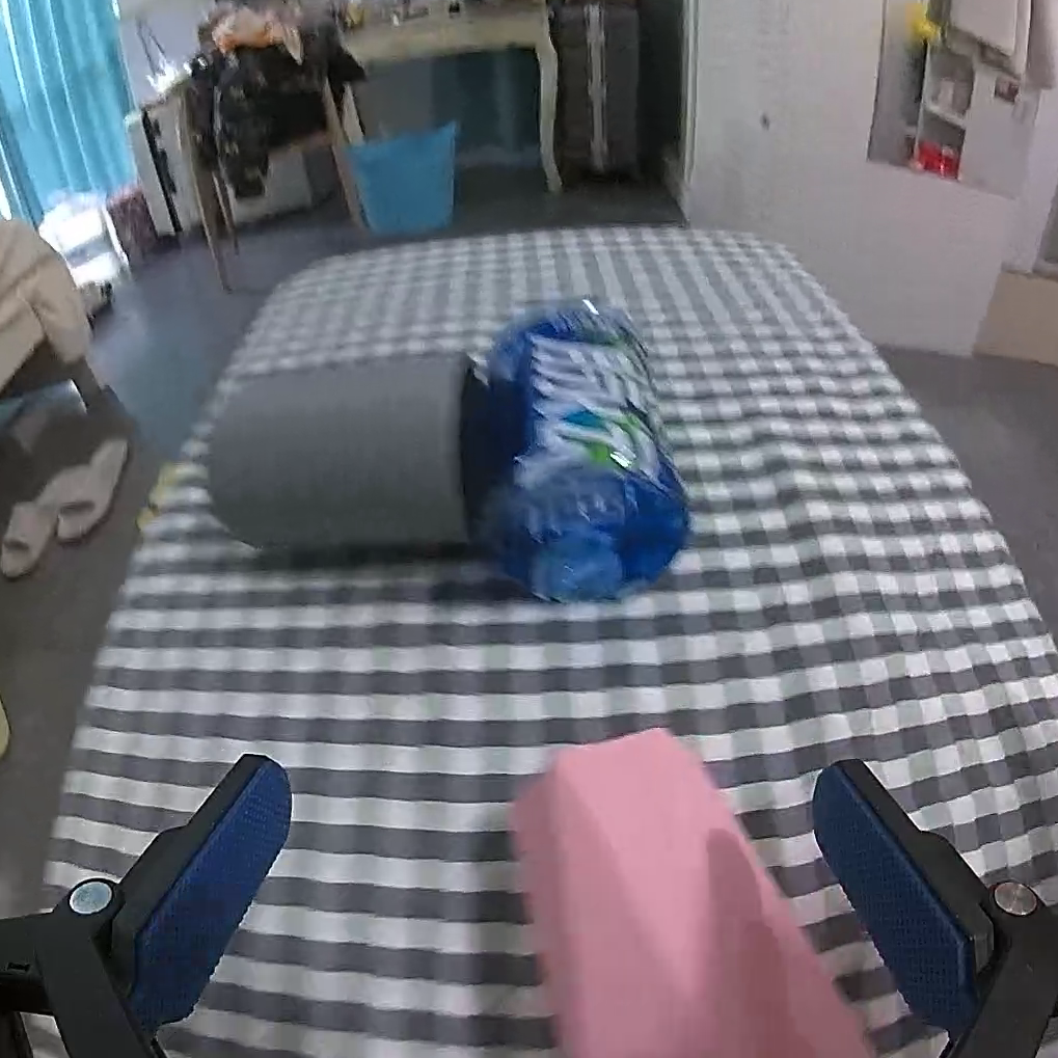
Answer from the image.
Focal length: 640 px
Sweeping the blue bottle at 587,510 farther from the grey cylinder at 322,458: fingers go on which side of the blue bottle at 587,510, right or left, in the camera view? left
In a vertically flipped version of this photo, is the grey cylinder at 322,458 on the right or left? left
